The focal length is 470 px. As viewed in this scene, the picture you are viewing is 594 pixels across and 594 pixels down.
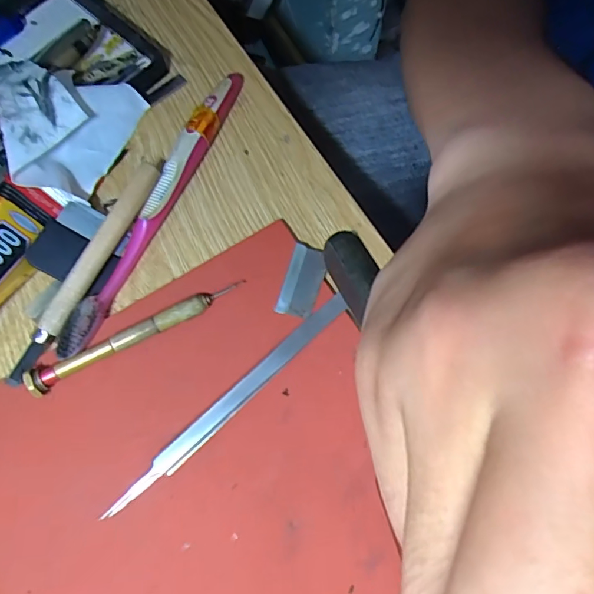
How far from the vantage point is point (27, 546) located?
0.205m

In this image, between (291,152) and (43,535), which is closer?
(43,535)

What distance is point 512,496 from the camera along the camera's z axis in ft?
0.182

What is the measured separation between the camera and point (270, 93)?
0.285 metres

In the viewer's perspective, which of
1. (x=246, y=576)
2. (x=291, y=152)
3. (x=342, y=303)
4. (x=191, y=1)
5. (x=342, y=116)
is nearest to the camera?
(x=246, y=576)

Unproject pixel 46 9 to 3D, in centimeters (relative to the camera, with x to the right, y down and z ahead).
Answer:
(-15.9, -18.3, 29.6)

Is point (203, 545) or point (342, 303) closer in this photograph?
point (203, 545)

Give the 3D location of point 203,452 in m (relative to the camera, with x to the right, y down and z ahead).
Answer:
(-0.044, 0.074, 0.220)

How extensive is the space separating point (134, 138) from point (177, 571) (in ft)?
0.757

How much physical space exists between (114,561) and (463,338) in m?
0.203

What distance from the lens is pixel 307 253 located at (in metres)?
0.248

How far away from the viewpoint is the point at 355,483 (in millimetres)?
217

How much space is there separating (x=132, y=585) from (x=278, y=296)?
0.145 m

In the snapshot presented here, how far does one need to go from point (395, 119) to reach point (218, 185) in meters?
0.167

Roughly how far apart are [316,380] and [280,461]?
0.042 m

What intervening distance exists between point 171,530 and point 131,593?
0.029 meters

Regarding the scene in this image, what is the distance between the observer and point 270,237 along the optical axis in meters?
0.257

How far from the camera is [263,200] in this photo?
265 millimetres

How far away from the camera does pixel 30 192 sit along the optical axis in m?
0.240

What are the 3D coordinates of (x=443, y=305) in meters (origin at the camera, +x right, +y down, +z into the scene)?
(0.023, 0.001, 0.074)

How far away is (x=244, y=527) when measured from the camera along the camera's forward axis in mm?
211

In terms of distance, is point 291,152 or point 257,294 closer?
point 257,294

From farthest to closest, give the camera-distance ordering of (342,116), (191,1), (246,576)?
(342,116) → (191,1) → (246,576)
